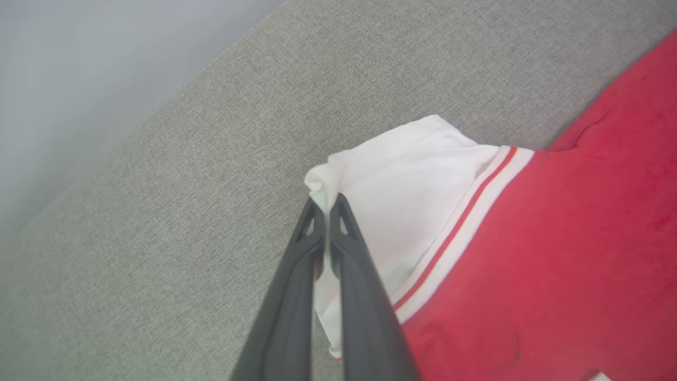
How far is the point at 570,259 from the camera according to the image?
0.502 ft

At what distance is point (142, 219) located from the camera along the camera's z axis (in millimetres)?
180

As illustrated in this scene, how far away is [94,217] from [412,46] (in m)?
0.265

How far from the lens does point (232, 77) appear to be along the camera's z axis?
0.195 m

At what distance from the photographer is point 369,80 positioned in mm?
181

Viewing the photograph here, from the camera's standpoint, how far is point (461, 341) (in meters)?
0.150

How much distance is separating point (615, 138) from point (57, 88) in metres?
0.489

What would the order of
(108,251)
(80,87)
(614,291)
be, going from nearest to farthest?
(614,291) < (108,251) < (80,87)

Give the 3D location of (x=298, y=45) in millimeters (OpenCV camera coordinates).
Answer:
(-31, -104, 194)

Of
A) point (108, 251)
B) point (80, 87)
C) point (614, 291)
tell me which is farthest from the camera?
point (80, 87)

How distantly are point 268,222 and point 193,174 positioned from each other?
0.067 meters

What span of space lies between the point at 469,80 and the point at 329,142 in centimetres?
10.4

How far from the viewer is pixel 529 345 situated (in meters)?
0.149

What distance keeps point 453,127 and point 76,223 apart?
28.1 centimetres

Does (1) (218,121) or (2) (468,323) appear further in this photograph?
(1) (218,121)

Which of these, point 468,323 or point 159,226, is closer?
point 468,323

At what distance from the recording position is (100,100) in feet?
0.965

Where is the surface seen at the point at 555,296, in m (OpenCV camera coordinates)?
(0.131, 0.069, 0.151)

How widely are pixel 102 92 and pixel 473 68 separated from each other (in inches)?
15.12

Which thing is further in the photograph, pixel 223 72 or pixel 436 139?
pixel 223 72

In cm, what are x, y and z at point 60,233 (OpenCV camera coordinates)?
(-21.4, 3.9, 18.6)

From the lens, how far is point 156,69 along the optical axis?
11.91 inches

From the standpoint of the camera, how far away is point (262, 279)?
0.164 m
